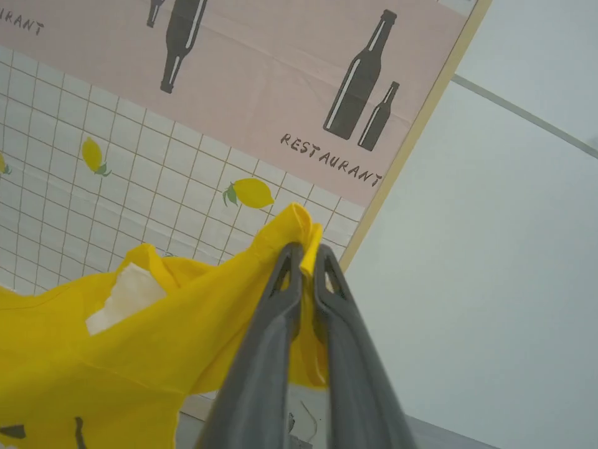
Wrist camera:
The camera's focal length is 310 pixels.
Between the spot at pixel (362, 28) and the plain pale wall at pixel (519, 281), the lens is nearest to the spot at pixel (362, 28).
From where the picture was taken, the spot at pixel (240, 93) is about 47 centimeters away.
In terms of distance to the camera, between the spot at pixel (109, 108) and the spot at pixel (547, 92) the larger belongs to the spot at pixel (547, 92).
